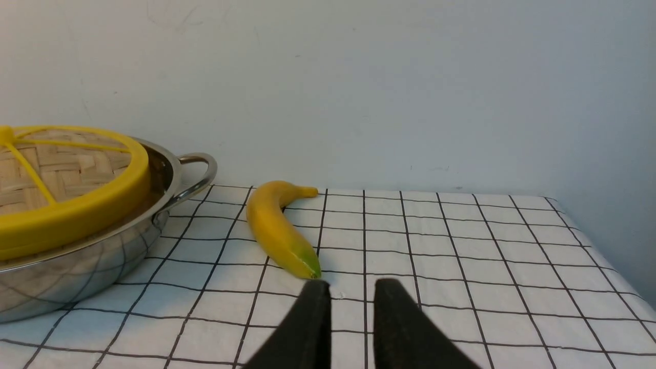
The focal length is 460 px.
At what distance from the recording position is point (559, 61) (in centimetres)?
53.1

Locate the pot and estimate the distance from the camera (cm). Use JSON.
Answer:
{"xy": [77, 272], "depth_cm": 35.6}

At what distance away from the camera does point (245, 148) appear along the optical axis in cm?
59.0

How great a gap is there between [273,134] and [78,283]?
28.6cm

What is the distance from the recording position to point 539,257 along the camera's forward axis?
1.591ft

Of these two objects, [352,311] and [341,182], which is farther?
[341,182]

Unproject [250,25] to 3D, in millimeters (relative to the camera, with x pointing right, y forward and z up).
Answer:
(-98, 522, 188)

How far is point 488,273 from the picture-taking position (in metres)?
0.455

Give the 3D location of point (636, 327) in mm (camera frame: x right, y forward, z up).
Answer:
(252, 393, -114)

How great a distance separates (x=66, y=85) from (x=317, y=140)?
303 millimetres

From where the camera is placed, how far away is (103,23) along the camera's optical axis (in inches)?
20.58

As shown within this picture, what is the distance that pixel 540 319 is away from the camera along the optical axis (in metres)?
0.399

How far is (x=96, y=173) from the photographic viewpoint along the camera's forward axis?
401 millimetres

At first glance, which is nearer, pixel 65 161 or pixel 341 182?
pixel 65 161

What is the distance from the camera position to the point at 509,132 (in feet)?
1.880

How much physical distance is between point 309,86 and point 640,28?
14.71 inches

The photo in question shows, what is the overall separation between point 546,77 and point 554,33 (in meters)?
0.048

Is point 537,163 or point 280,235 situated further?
point 537,163
